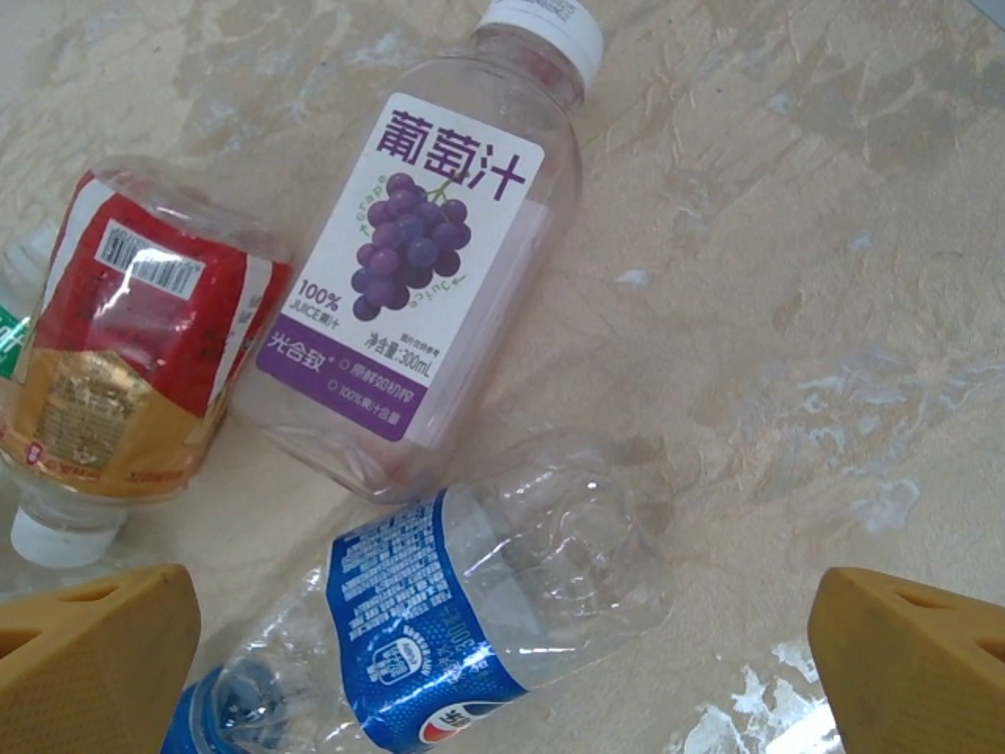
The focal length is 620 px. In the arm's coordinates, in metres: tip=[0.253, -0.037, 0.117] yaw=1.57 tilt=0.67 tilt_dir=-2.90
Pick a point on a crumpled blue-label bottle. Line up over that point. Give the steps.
Crumpled blue-label bottle: at (456, 605)
Going straight down, the gripper lands at: (550, 555)
Gap right in the picture: about -0.023 m
Gap up in the picture: about -0.012 m
Picture right, in the arm's axes = (cos(yaw), sin(yaw)) = (cos(1.57), sin(1.57)) = (0.001, 1.000)
Picture up, in the arm's axes = (-sin(yaw), cos(yaw)) = (-1.000, 0.001)
Move = gap right * picture right + gap up * picture up = -0.023 * (0.001, 1.000) + (-0.012) * (-1.000, 0.001) = (0.012, -0.023) m
New position = tip + move = (0.253, -0.037) + (0.012, -0.023) = (0.265, -0.060) m
Distance to move = sqrt(0.012^2 + (-0.023)^2) = 0.026 m
Lined up before moving (within 0.02 m)? 0.026 >= 0.02, so no
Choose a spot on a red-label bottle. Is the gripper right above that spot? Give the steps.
Red-label bottle: at (134, 340)
Going straight down, the gripper lands at: (550, 555)
Gap right in the picture: about -0.113 m
Gap up in the picture: about 0.056 m
Picture right, in the arm's axes = (cos(yaw), sin(yaw)) = (cos(1.57), sin(1.57)) = (0.001, 1.000)
Picture up, in the arm's axes = (-sin(yaw), cos(yaw)) = (-1.000, 0.001)
Move = gap right * picture right + gap up * picture up = -0.113 * (0.001, 1.000) + 0.056 * (-1.000, 0.001) = (-0.056, -0.113) m
New position = tip + move = (0.253, -0.037) + (-0.056, -0.113) = (0.197, -0.150) m
Distance to move = sqrt((-0.056)^2 + (-0.113)^2) = 0.126 m
Lined up (within 0.02 m)? 0.126 >= 0.02, so no
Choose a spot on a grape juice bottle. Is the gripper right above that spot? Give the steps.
Grape juice bottle: at (416, 267)
Going straight down, the gripper lands at: (550, 555)
Gap right in the picture: about -0.038 m
Gap up in the picture: about 0.078 m
Picture right, in the arm's axes = (cos(yaw), sin(yaw)) = (cos(1.57), sin(1.57)) = (0.001, 1.000)
Picture up, in the arm's axes = (-sin(yaw), cos(yaw)) = (-1.000, 0.001)
Move = gap right * picture right + gap up * picture up = -0.038 * (0.001, 1.000) + 0.078 * (-1.000, 0.001) = (-0.078, -0.038) m
New position = tip + move = (0.253, -0.037) + (-0.078, -0.038) = (0.175, -0.075) m
Distance to move = sqrt((-0.078)^2 + (-0.038)^2) = 0.087 m
Lined up (within 0.02 m)? 0.087 >= 0.02, so no
